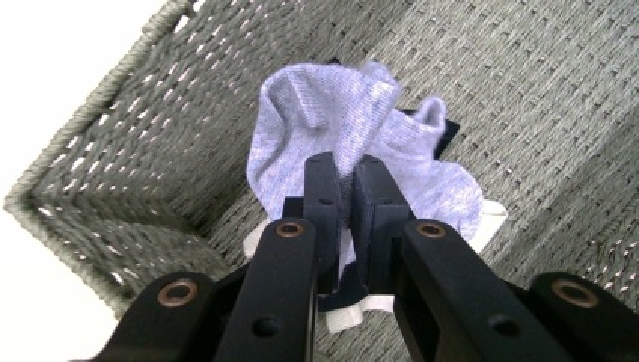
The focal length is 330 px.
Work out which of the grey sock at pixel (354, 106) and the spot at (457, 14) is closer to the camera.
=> the grey sock at pixel (354, 106)
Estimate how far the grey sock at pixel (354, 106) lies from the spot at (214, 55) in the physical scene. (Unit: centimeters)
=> 9.9 cm
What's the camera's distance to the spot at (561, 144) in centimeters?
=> 22.8 cm
